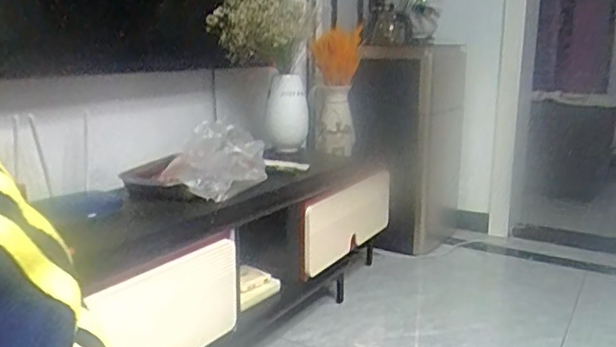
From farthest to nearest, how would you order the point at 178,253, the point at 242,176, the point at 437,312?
the point at 437,312 → the point at 242,176 → the point at 178,253

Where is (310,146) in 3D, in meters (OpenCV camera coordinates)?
(0.009, -0.095, 2.005)

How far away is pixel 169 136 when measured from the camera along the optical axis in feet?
4.81

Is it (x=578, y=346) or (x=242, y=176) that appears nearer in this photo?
(x=242, y=176)

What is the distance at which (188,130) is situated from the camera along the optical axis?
145.8 centimetres

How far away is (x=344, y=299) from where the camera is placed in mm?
1764

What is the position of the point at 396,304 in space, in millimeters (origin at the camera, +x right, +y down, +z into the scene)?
(281, 415, 1794)

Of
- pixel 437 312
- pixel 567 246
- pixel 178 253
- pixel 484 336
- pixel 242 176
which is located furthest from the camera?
pixel 567 246

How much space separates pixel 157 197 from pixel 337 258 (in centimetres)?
75.6

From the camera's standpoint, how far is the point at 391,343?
5.137ft

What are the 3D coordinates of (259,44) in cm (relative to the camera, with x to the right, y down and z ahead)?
(-12.6, -33.5, 147.7)

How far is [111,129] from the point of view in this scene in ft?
4.85

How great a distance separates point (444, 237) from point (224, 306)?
4.698ft

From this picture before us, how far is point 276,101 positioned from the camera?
158.4 cm

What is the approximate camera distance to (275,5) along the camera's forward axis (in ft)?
4.52

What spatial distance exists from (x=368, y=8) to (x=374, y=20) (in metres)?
0.05

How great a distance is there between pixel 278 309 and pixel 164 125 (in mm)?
637

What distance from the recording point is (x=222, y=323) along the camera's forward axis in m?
1.31

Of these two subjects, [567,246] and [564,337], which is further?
[567,246]

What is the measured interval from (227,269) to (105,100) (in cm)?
59.9

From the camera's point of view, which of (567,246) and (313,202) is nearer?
(313,202)

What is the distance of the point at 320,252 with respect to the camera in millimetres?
1829

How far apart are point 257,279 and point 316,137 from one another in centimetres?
64.2
